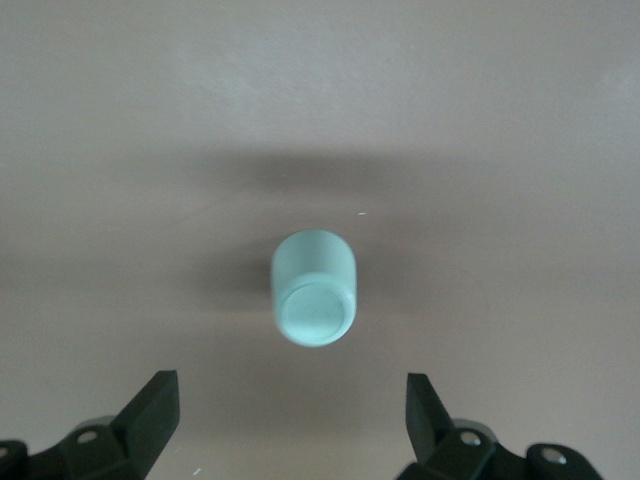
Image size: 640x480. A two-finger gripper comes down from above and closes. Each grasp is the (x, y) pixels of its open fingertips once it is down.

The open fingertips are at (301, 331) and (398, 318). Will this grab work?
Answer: No

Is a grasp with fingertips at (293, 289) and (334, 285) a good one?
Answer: No

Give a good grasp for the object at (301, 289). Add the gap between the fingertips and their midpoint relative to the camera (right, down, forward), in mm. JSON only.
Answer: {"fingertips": [[260, 290], [367, 283]], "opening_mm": 79, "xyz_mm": [-6, 34, 286]}

